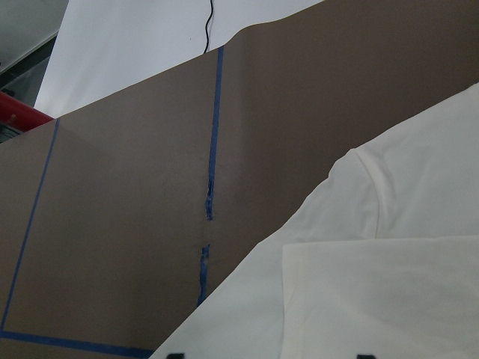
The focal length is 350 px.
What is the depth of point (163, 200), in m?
0.450
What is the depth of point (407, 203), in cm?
28.7
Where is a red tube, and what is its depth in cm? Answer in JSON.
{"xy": [17, 115], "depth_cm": 81.4}
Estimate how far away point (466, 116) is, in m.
0.285
